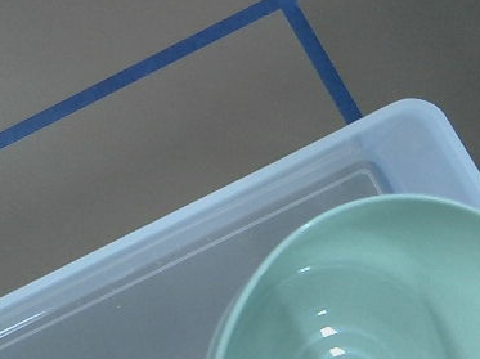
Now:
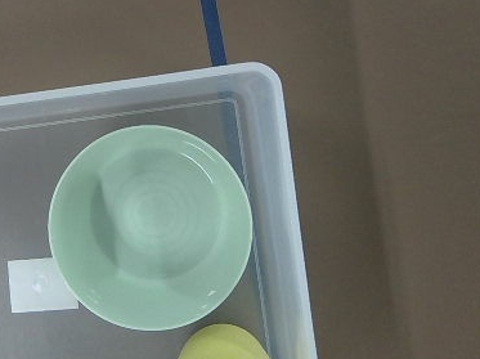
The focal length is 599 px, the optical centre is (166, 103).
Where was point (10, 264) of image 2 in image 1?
out of view
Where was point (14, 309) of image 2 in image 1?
out of view
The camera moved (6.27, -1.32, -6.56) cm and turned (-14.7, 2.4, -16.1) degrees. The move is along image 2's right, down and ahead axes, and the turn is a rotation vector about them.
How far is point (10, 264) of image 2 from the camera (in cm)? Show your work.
Match in image 1: out of view, so can't triangulate
Depth by eye ≈ 39.8 cm
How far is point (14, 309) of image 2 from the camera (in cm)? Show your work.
Match in image 1: out of view, so can't triangulate
Depth by eye ≈ 39.7 cm
